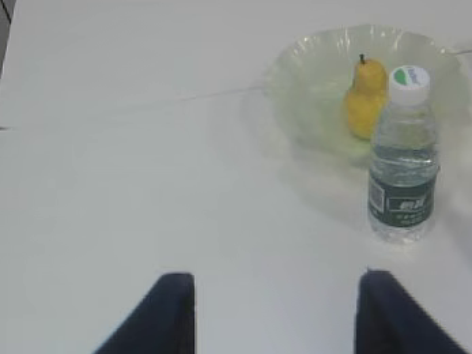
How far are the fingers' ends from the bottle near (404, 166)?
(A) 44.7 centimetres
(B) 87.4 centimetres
A
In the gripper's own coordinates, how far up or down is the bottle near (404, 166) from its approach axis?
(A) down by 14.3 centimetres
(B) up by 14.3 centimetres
A
